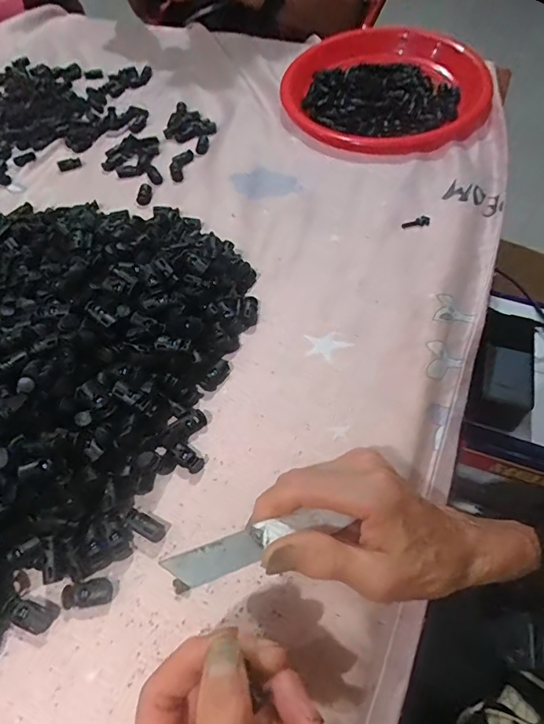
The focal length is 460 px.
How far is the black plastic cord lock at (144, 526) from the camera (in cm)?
29.5
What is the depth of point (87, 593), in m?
0.271
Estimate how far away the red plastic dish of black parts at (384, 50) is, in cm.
61.2
